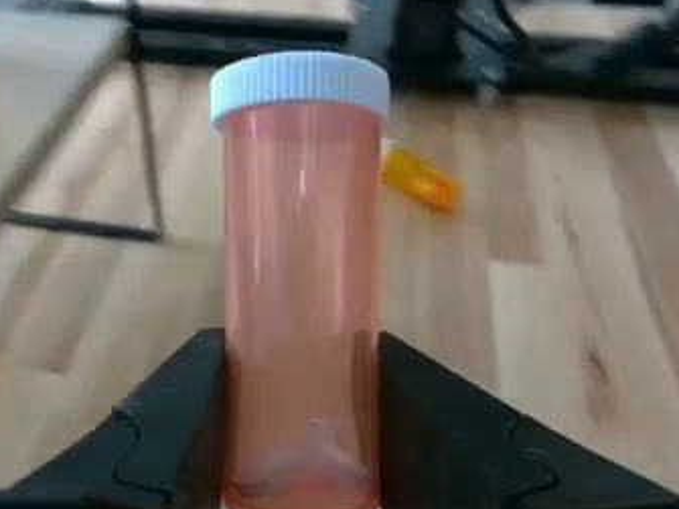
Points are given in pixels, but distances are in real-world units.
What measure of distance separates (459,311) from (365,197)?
0.998 feet

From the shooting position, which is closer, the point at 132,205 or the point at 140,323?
the point at 140,323

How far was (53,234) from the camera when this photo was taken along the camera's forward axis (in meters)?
0.41

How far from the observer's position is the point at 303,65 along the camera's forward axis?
0.09 metres

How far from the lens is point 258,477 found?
9.0 cm

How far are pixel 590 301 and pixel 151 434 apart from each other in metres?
0.38

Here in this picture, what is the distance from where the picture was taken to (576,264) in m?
0.43

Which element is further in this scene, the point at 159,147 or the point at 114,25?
the point at 159,147

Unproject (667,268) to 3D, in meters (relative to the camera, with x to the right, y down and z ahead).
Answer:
(0.197, 0.009, 0.430)

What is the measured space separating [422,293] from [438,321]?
2.2 centimetres

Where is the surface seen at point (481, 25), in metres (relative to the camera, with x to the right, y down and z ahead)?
(0.114, -0.188, 0.556)

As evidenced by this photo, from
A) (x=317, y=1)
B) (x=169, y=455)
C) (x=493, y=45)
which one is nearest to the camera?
(x=169, y=455)

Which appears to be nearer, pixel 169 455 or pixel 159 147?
pixel 169 455

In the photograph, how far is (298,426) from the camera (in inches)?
3.58

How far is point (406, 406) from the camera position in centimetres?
8.5

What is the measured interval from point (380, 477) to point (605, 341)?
32.2 cm

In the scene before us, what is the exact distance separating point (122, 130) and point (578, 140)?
0.35 m

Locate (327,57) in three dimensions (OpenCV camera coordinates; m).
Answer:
(-0.002, -0.028, 0.093)

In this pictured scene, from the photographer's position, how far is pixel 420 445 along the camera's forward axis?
0.267 ft

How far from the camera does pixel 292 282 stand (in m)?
0.09

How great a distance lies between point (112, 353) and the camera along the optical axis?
35.0 centimetres

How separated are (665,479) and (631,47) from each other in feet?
1.14

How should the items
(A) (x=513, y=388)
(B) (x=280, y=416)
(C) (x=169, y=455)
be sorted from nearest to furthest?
(C) (x=169, y=455) → (B) (x=280, y=416) → (A) (x=513, y=388)
